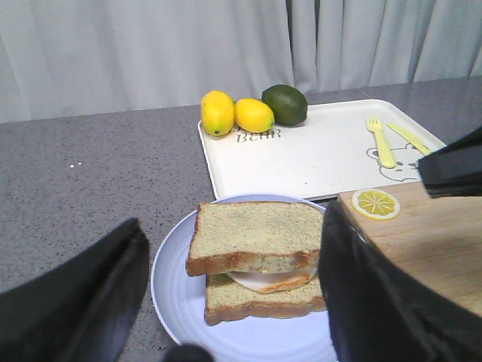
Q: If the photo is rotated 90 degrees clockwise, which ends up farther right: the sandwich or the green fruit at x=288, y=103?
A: the green fruit
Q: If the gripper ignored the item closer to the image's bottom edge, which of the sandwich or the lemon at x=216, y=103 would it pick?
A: the lemon
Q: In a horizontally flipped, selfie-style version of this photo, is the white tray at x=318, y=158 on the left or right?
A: left
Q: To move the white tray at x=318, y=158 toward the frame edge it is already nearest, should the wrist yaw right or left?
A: left
